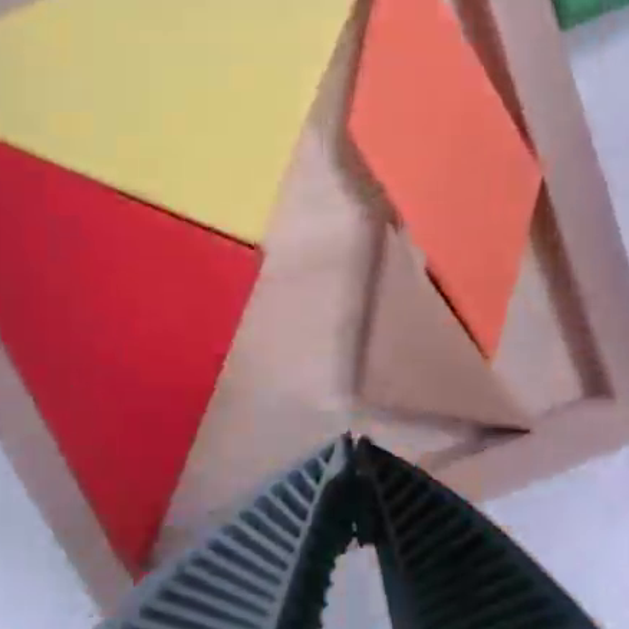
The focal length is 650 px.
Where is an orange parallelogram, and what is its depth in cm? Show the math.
Pixel: (450, 185)
Opposite edges: (391, 202), (523, 126)
Apparent size = √((523 - 391)² + (202 - 126)²) = 152 px
Real size ≈ 2.6 cm
Distance from the camera = focal length × real size / apparent size = 650 × 2.6 / 152 = 11.1 cm
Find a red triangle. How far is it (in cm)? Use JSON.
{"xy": [92, 328], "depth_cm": 11.6}
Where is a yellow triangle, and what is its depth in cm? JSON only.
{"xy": [150, 84], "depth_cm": 10.6}
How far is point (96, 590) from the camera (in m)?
0.132
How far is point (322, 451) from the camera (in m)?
0.116
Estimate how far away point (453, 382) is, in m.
0.124
